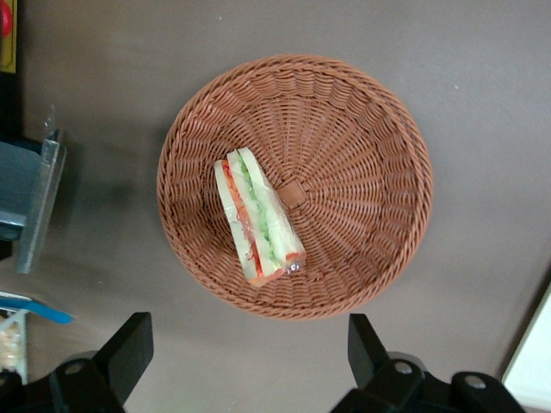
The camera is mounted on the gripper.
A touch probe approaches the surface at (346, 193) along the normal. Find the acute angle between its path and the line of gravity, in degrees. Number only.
7
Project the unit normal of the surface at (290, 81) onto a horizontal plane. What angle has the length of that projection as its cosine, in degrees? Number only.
29
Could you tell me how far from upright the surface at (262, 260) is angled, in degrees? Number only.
53
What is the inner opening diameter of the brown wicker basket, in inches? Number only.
10.7
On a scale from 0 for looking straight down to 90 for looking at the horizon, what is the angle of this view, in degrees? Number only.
17
